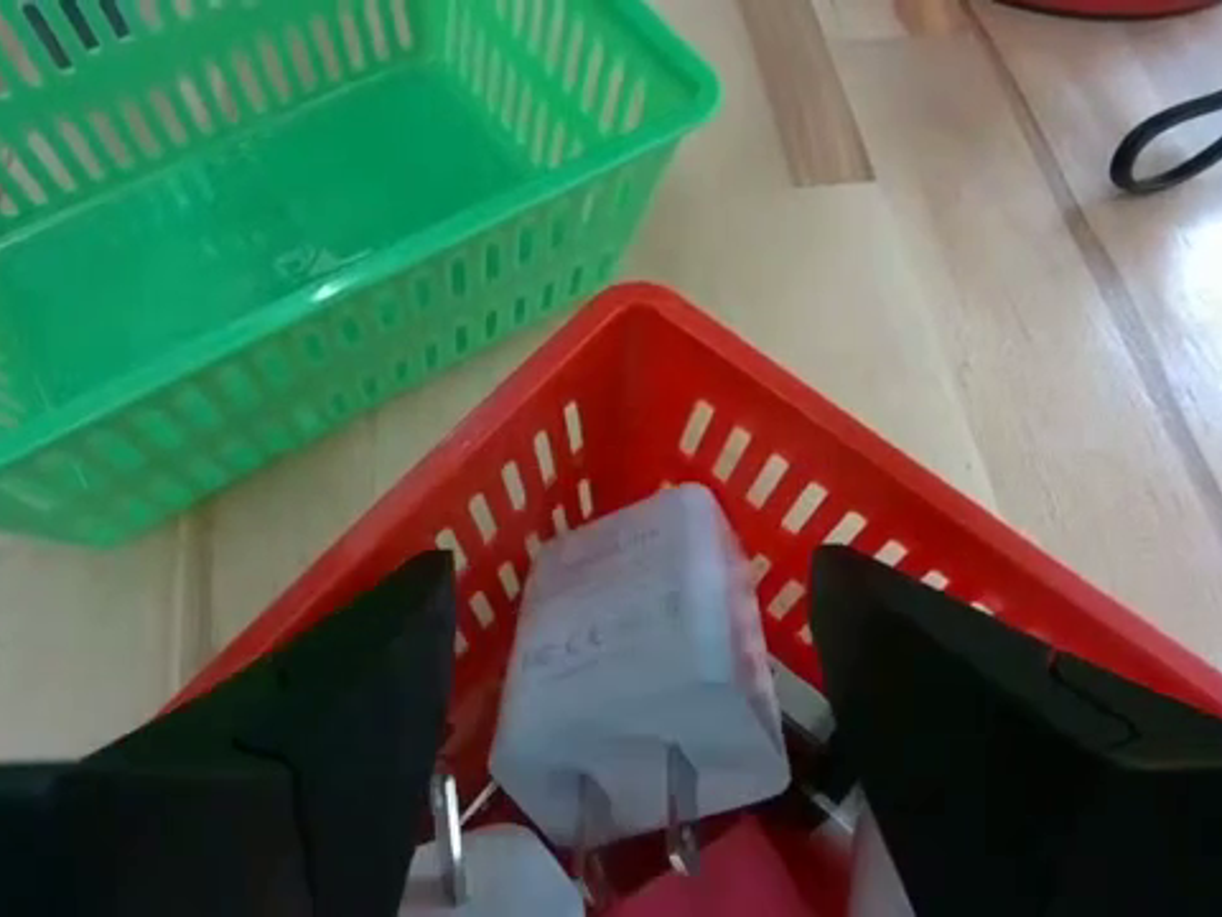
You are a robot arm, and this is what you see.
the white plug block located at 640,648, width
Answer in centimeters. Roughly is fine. about 4 cm
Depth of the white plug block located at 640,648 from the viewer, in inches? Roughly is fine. about 5 in
